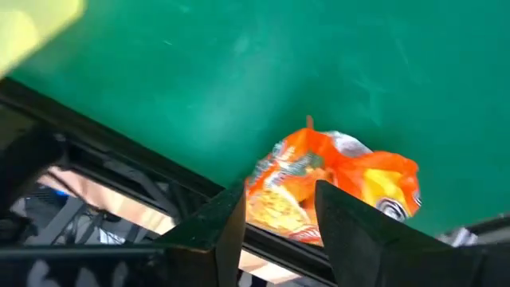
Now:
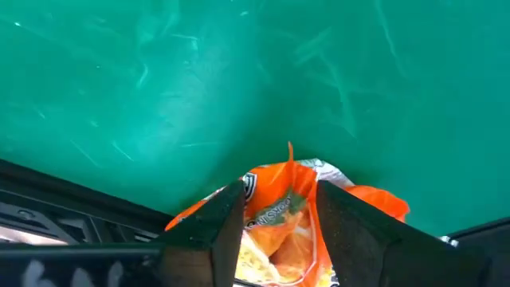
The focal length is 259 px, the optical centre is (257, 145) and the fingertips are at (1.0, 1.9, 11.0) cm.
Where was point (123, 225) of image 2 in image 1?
[193, 190]
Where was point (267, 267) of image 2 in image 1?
[299, 211]
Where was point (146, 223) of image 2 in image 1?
[207, 191]
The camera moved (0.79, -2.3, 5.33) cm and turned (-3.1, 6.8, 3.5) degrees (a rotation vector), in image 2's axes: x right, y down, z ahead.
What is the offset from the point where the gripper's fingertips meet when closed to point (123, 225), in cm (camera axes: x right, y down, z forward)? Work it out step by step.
In image 1: (193, 190)
Lens distortion: small
Corrected for the turn = (193, 190) rotated by (3.1, -6.8, -3.5) degrees = (163, 182)
Shift in y = 182 - 225 = -43 px
Pixels from centre = 182 - 145 = 37 px
Depth = (focal length * move down - pixels from centre * move ahead) / shift = (259 * (-2.3) - 37 * 5.33) / (-43) = (-595.7 - 197.21) / (-43) = -792.91 / (-43) = 18.4 cm
Right of the camera = (x - centre x) * depth / focal length = (123 - 257) * 18.4 / 259 = -9.5 cm
Down from the camera = (y - centre y) * depth / focal length = (225 - 145) * 18.4 / 259 = 5.7 cm
Offset = (right, down, depth) - fingertips = (-9.5, 5.7, 18.4) - (1.0, 1.9, 11.0) = (-10.5, 3.8, 7.4) cm
Would closing now pinch that exact spot? no
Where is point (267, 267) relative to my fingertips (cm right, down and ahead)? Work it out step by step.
In image 1: (299, 211)
Lens distortion: small
Corrected for the turn = (299, 211) rotated by (3.1, -6.8, -3.5) degrees = (271, 194)
Shift in y = 194 - 267 = -73 px
Pixels from centre = 194 - 145 = 49 px
Depth = (focal length * move down - pixels from centre * move ahead) / shift = (259 * (-2.3) - 49 * 5.33) / (-73) = (-595.7 - 261.17) / (-73) = -856.87 / (-73) = 11.7 cm
Right of the camera = (x - centre x) * depth / focal length = (267 - 257) * 11.7 / 259 = 0.5 cm
Down from the camera = (y - centre y) * depth / focal length = (267 - 145) * 11.7 / 259 = 5.5 cm
Offset = (right, down, depth) - fingertips = (0.5, 5.5, 11.7) - (1.0, 1.9, 11.0) = (-0.5, 3.6, 0.7) cm
Would closing now pinch that exact spot? no
